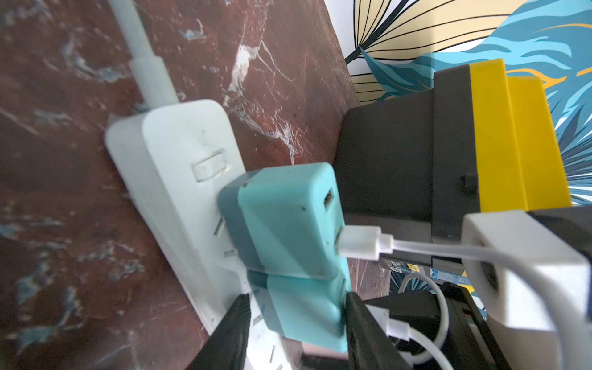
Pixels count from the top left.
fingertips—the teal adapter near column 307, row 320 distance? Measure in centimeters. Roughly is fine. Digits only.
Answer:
1
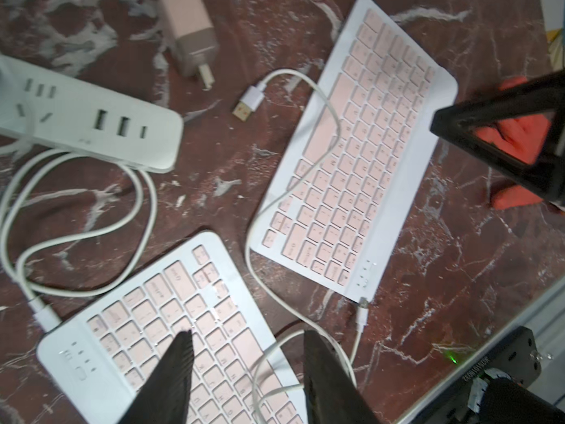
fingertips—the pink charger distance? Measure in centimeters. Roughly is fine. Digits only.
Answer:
17
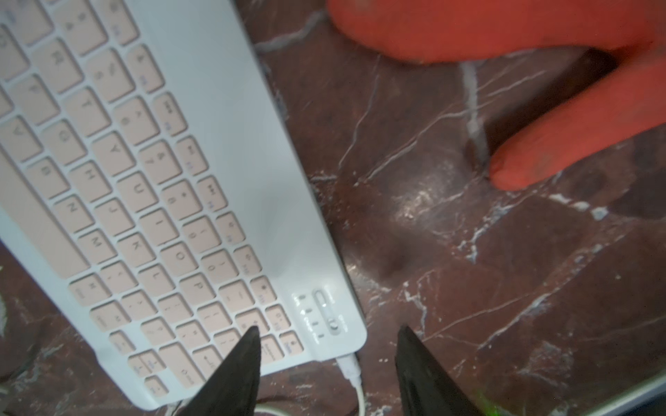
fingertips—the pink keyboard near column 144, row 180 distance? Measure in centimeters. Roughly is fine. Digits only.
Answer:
10
